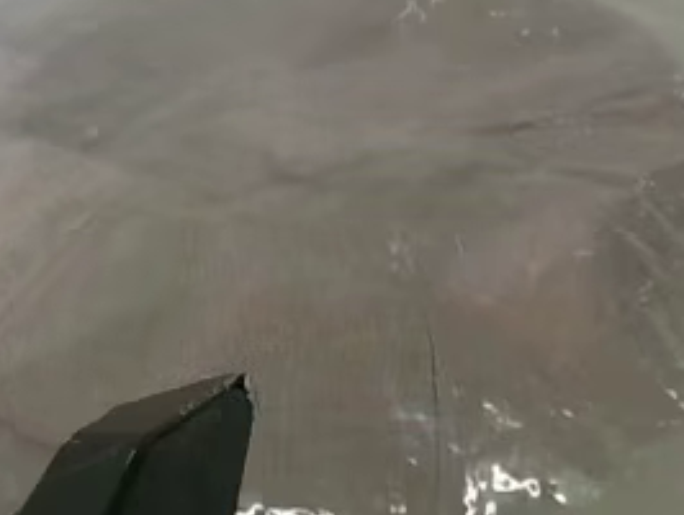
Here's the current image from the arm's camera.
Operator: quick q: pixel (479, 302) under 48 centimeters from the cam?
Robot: yep
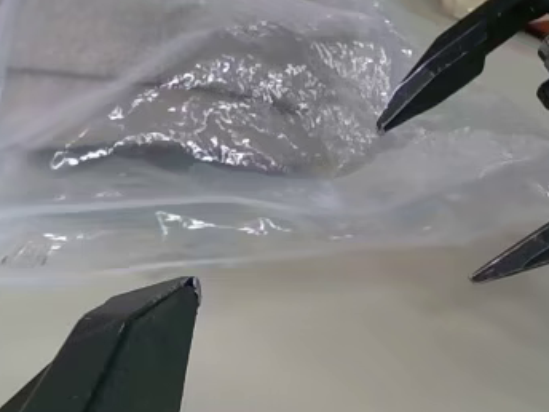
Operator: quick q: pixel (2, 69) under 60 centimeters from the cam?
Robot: yep
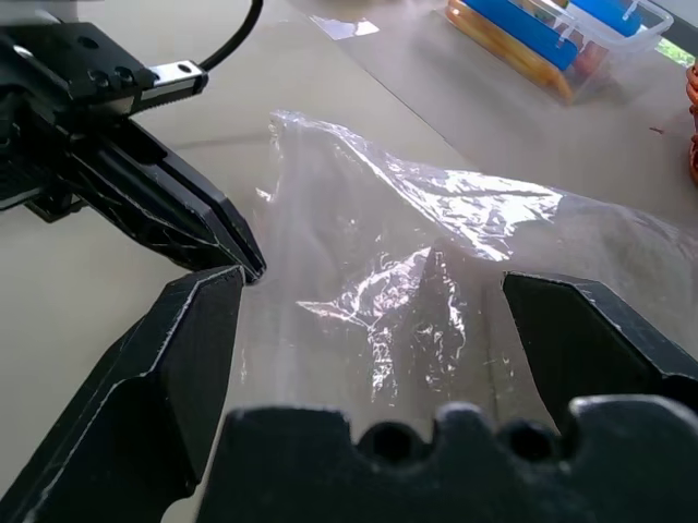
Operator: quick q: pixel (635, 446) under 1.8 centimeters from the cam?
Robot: nope
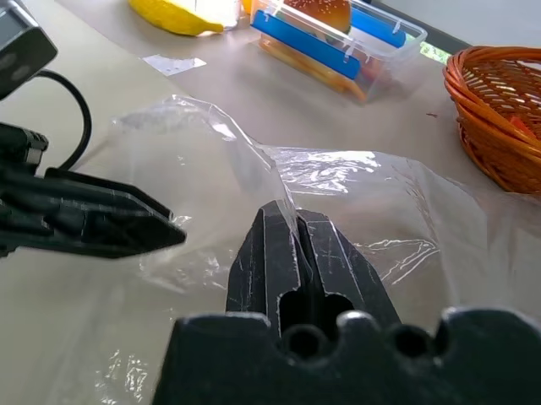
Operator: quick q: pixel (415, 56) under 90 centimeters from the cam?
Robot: yep
